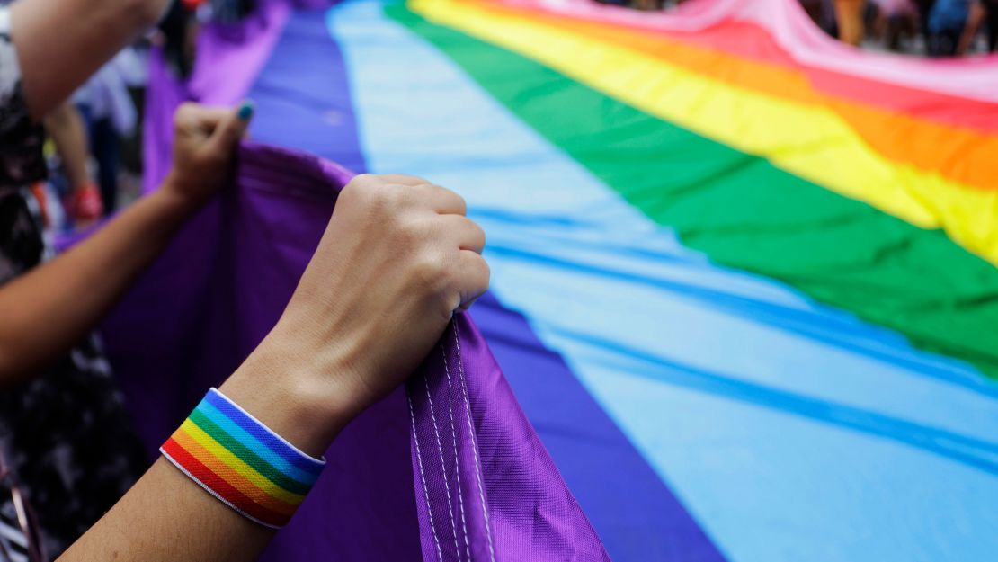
> What's the as-the-crow-flies distance from the surface at (630, 478) to the rainbow wristband at (242, 460)?
About 24.8cm.
> From the viewpoint of this shot, is the rainbow wristband at (242, 460) under 30cm away? Write 1 for yes and 0 for no.
0
> Is it the surface at (439, 403) or the surface at (78, 13) that's farther from the camera?
The surface at (78, 13), I'd say.
> So is the surface at (630, 478) further from the camera than 40cm, would you say? Write 1 for yes and 0 for no.
1
